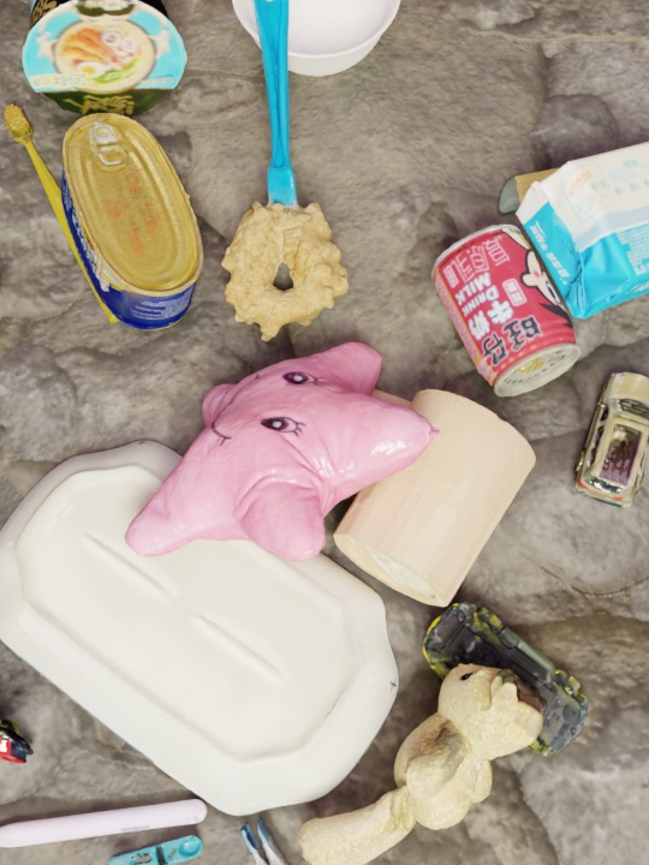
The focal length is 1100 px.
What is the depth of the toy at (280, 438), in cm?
64.5
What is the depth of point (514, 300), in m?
0.677
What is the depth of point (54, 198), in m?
0.763
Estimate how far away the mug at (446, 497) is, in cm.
67.0
